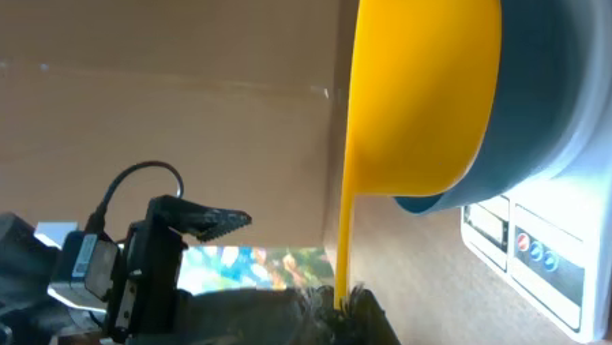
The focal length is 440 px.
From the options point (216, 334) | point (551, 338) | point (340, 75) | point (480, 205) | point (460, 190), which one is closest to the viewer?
point (460, 190)

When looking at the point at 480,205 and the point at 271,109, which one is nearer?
the point at 480,205

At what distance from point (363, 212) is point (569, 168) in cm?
53.1

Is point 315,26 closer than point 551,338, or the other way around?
point 551,338

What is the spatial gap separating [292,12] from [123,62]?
390 millimetres

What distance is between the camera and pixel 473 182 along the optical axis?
20.6 cm

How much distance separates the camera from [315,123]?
108.8 cm

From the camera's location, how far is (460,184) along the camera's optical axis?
0.20 metres

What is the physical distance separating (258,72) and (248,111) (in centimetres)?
9.3

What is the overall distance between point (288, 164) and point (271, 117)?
0.12 metres

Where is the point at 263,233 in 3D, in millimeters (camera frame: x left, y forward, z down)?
(103, 1148, 154)

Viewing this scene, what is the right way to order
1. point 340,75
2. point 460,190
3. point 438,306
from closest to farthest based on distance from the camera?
point 460,190
point 438,306
point 340,75

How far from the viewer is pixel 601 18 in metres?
0.19

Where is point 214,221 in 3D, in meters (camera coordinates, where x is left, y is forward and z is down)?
(0.078, 0.396, 0.042)

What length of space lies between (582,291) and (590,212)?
4.5cm

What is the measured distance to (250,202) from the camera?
1.12 m

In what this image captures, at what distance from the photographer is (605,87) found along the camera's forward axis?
0.20 metres

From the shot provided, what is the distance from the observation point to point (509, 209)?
294 mm

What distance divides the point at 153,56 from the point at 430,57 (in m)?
1.01

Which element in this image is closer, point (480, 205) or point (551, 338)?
point (551, 338)

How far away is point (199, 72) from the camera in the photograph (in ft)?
3.37

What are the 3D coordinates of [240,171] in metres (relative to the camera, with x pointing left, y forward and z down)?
(0.155, 1.098, -0.005)

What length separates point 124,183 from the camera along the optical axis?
1.07 m
